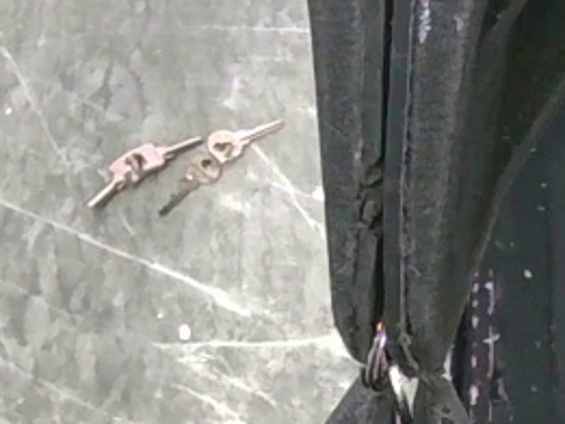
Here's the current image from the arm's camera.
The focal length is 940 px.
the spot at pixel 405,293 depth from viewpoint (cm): 10.7
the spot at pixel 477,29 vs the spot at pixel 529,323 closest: spot at pixel 477,29
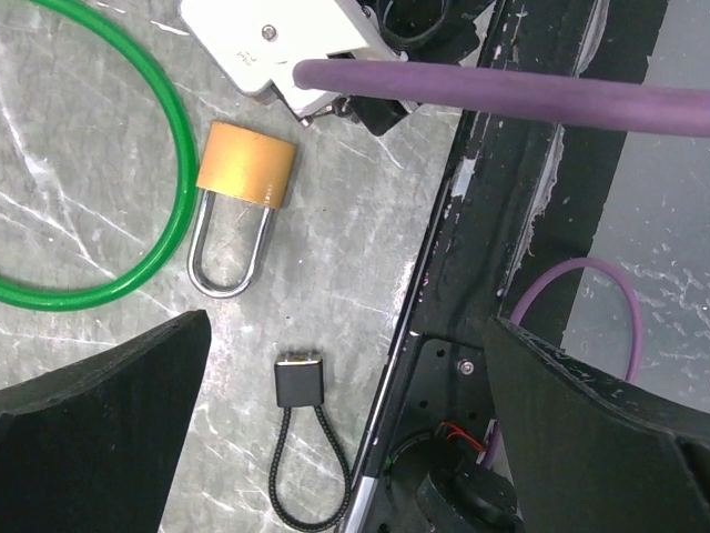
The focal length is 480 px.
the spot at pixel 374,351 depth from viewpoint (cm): 35.5
